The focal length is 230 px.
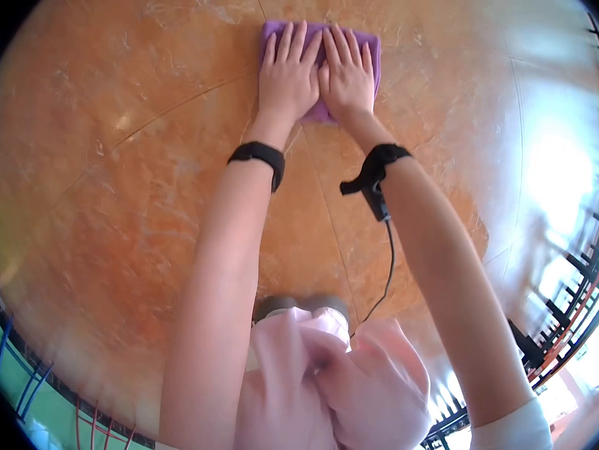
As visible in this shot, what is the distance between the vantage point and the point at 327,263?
43.0cm

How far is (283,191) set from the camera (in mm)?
360

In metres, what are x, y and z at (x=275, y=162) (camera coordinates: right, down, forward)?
(-0.024, -0.060, 0.216)

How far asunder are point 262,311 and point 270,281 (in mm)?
84

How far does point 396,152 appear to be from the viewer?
0.217m

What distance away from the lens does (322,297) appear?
1.531 feet

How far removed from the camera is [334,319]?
415 millimetres

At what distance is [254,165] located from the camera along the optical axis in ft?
0.657

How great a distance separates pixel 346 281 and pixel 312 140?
289 mm

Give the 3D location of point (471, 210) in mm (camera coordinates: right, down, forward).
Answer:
(418, -36, 446)

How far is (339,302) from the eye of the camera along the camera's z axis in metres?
0.474

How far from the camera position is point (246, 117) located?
30.7 cm

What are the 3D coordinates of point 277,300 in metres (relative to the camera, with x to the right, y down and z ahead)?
(-0.047, 0.154, 0.454)

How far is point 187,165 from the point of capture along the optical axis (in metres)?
0.323
